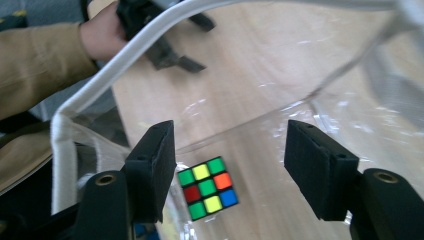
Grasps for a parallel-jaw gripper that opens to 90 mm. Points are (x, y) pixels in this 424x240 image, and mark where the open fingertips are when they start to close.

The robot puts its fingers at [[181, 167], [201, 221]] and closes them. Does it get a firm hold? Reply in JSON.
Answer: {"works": true}

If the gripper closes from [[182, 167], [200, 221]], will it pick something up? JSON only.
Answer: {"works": true}

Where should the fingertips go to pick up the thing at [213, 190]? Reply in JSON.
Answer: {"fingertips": [[180, 197], [238, 174]]}

